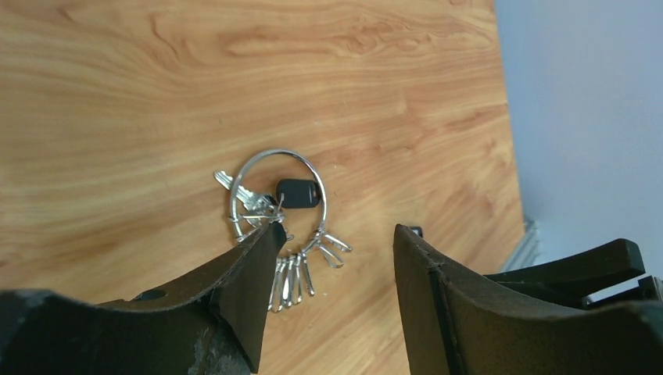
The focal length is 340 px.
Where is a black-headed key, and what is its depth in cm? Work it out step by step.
Pixel: (300, 191)
Edge pixels: (297, 180), (297, 208)
Apparent span = 208 - 180 = 28 px
True span: about 2.1 cm
Depth = focal length * true span / apparent span = 340 * 2.1 / 28 = 25.5 cm
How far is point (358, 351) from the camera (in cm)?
30.5
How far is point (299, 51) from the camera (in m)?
0.266
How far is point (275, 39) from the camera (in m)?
0.250
